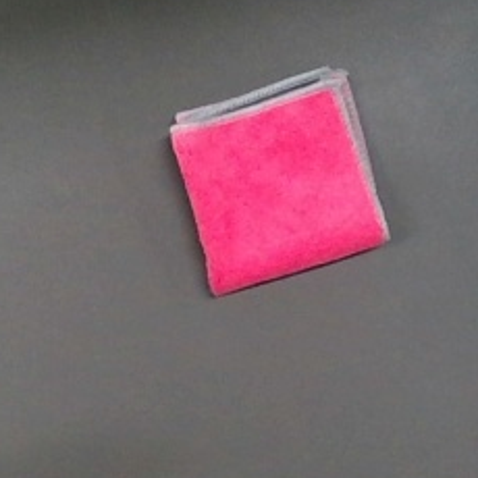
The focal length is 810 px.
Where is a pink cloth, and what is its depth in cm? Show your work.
Position in the image: (273, 161)
Edge pixels: (253, 94), (303, 270)
Span in the image = sqrt((303 - 253)**2 + (270 - 94)**2) = 183 px
Physical span ~ 12.0 cm
Distance = focal length * physical span / span in the image = 810 * 12.0 / 183 = 53.1 cm
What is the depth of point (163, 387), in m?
0.57
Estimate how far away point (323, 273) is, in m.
0.55
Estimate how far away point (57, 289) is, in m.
0.56
